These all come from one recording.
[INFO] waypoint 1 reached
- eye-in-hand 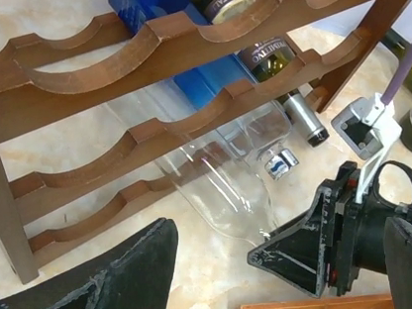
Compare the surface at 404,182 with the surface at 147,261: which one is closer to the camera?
The surface at 147,261 sits closer.

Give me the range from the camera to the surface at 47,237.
Roughly 15.6 inches.

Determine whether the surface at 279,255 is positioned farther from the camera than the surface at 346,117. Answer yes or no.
yes

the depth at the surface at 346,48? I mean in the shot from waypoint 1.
Roughly 18.6 inches.

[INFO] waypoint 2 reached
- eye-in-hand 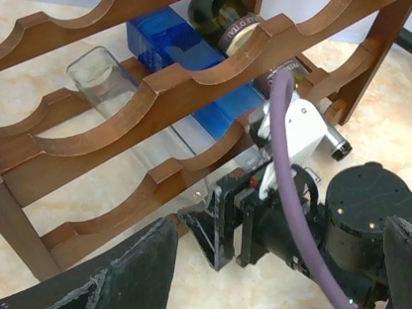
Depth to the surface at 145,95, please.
10.3 inches.

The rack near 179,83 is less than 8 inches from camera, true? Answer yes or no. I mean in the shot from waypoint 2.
no

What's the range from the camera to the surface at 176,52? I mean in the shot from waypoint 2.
21.0 inches.

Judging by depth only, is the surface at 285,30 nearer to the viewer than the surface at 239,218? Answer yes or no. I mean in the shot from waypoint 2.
yes

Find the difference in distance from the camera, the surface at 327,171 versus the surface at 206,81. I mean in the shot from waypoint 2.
Around 10.7 inches deeper.

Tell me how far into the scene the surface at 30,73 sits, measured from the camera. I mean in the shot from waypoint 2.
Somewhere near 23.5 inches.

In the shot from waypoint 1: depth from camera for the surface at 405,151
The surface at 405,151 sits about 23.9 inches away.

